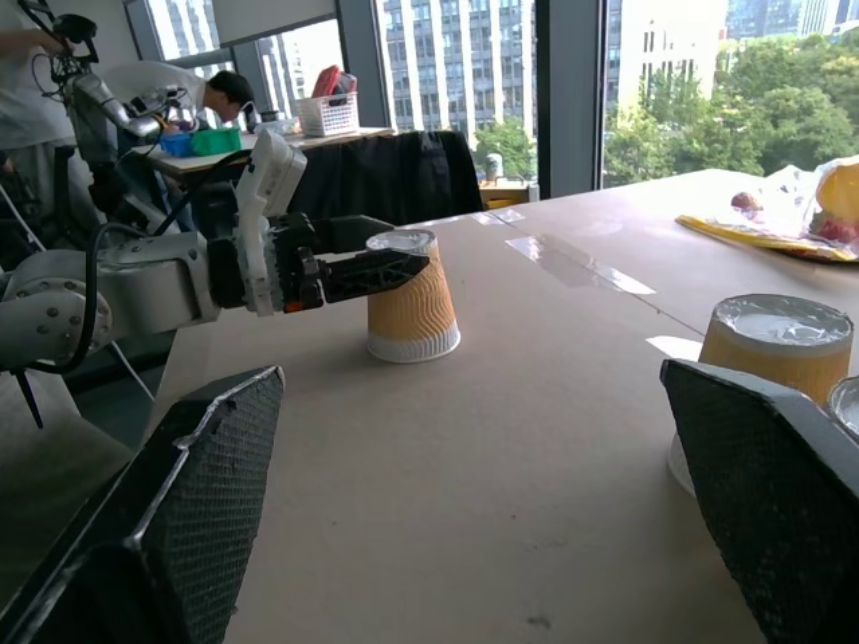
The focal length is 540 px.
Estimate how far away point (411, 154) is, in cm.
103.2
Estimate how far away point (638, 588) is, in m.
0.222
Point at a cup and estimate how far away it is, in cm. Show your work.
Location: (412, 328)
Endpoints: (411, 229), (414, 361)
Size in pixels = sqrt((414 - 411)^2 + (361 - 229)^2) = 132 px
Actual size ≈ 9.8 cm
Distance from the camera = focal length * actual size / size in pixels = 540 * 9.8 / 132 = 40.1 cm
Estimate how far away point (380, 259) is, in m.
0.360
